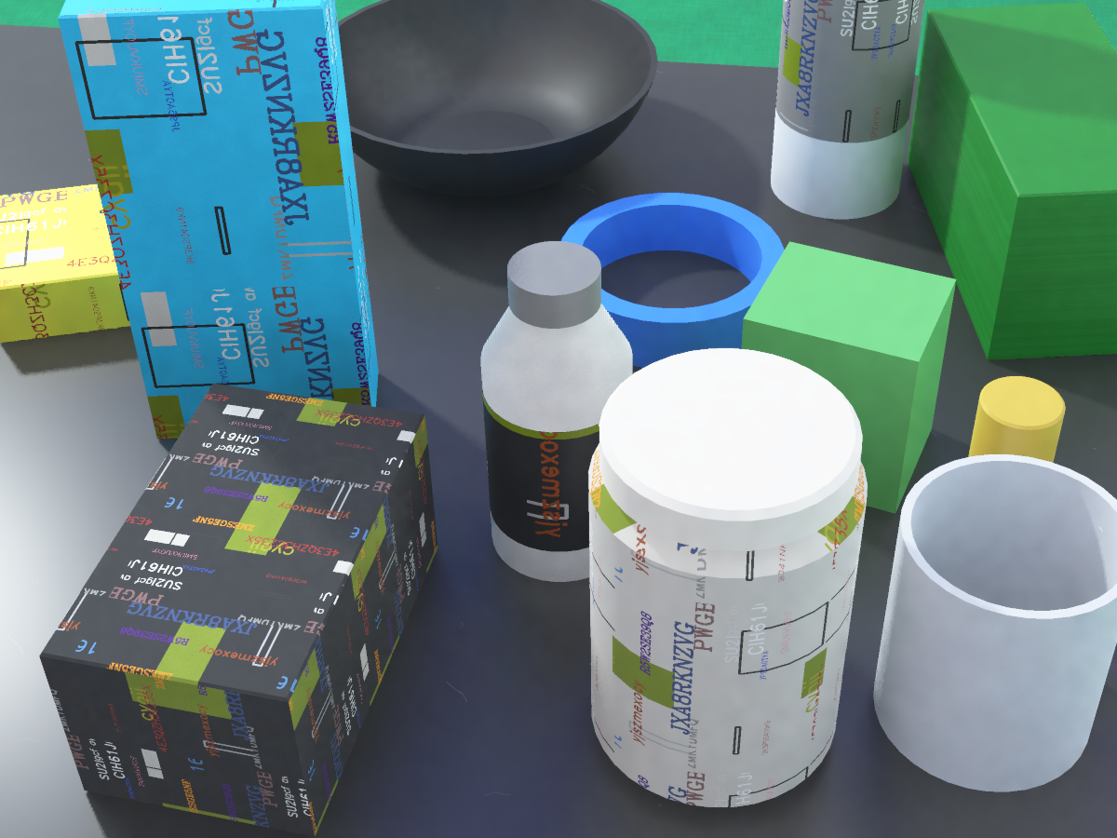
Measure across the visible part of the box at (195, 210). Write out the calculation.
True size ≈ 8.8 cm
Edge pixels: (106, 221), (356, 191)
Size in the image = √((356 - 106)² + (221 - 191)²) = 252 px
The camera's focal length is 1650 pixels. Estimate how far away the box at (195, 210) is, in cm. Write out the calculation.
Distance from the camera = focal length × true size / size in the image = 1650 × 8.8 / 252 = 57.6 cm
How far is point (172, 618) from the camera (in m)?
0.486
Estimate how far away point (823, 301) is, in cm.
58.7
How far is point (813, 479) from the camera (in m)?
0.436
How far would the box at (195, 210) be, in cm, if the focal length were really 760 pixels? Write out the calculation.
Distance from the camera = focal length × true size / size in the image = 760 × 8.8 / 252 = 26.5 cm
